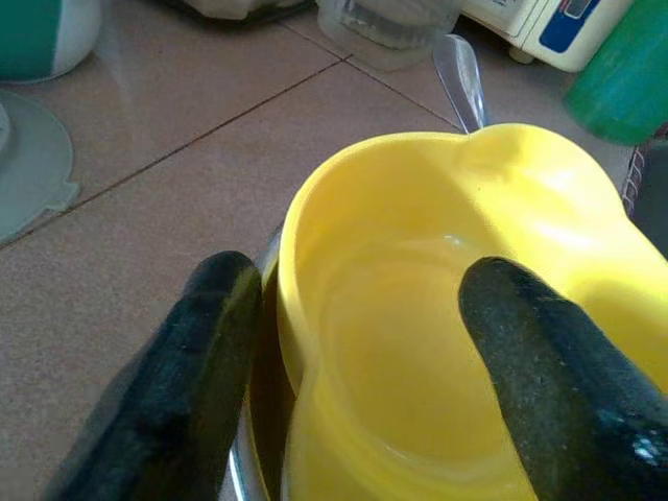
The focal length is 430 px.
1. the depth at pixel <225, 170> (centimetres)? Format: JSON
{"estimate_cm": 18.9}
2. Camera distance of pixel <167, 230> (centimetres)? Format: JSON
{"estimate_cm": 16.4}
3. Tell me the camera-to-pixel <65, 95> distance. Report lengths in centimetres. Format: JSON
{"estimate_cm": 19.0}
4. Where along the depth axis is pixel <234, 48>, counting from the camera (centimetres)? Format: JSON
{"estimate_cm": 24.5}
